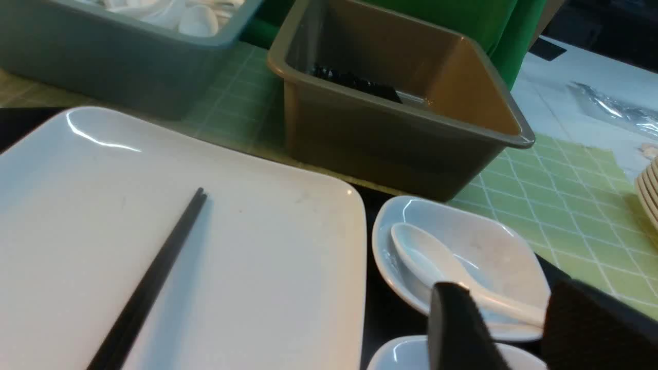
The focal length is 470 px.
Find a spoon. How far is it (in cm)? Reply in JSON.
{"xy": [430, 261], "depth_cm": 34.5}
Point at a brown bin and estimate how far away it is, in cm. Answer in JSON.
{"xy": [417, 145], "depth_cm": 39.5}
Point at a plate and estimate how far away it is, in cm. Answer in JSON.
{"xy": [259, 306], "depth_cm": 28.4}
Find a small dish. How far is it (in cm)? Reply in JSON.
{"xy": [499, 260], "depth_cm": 36.7}
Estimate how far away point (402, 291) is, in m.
0.30
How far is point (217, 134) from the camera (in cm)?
43.2
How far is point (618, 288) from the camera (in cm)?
41.2
